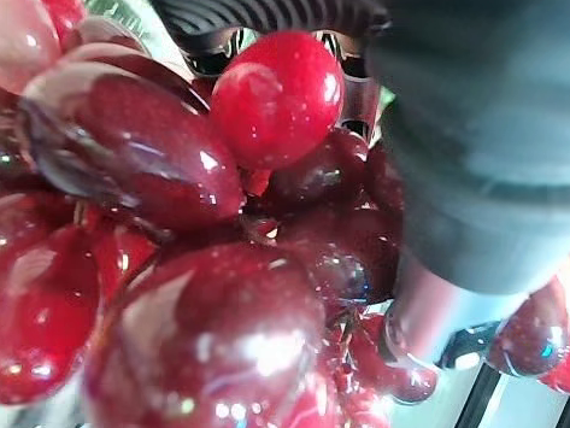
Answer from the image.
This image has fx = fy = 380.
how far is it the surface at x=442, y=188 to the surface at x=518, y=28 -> About 2.5 centimetres.
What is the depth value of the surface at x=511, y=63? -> About 4.8 centimetres.
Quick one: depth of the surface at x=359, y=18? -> About 7.4 centimetres.
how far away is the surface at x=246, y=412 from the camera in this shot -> About 6.5 centimetres.
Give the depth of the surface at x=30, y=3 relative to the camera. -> About 11.3 centimetres.
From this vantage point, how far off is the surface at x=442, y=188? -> About 6.1 centimetres.
